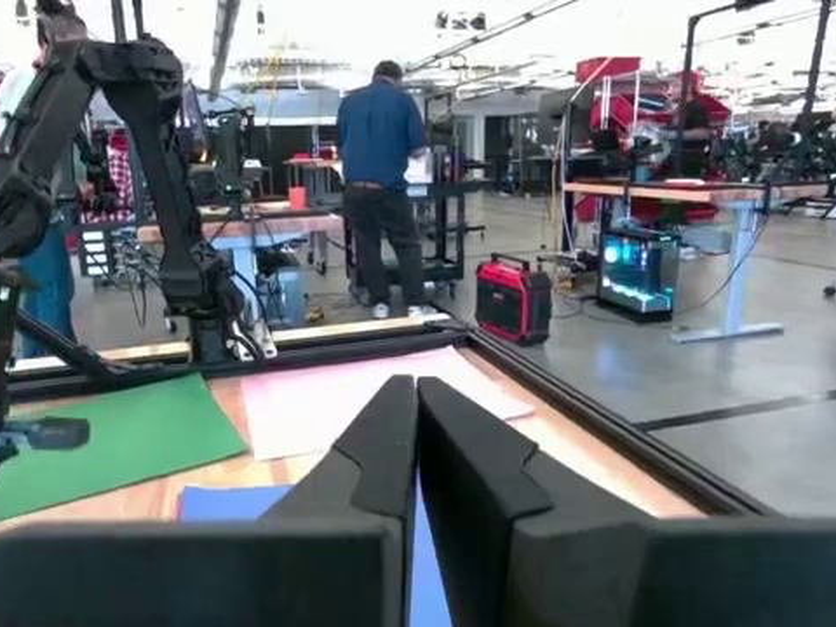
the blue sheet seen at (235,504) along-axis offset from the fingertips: 29.3 cm
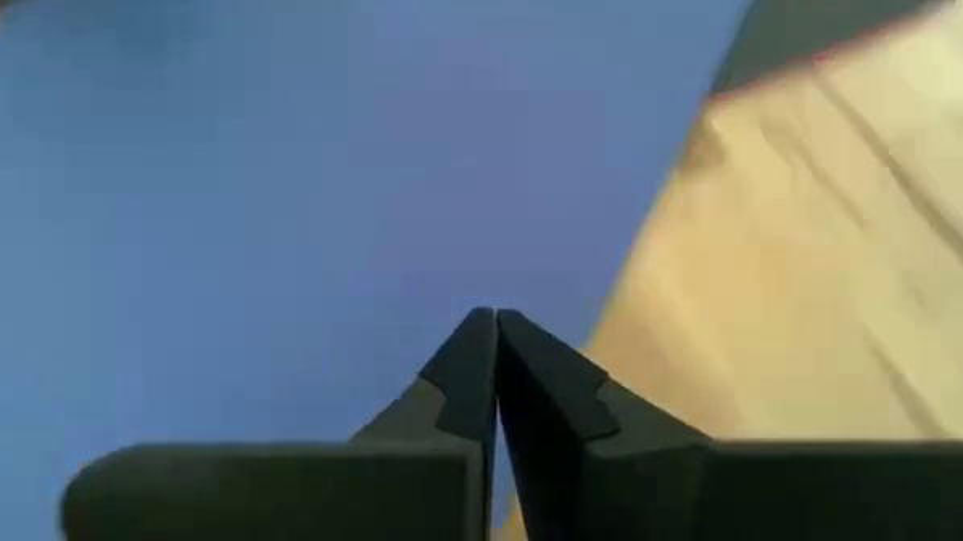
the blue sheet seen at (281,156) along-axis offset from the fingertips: 7.5 cm
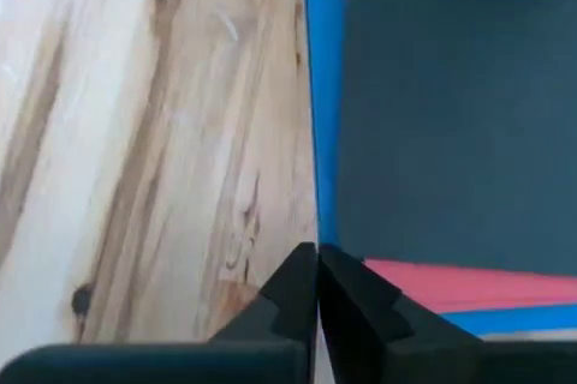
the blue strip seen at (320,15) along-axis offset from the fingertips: 4.7 cm
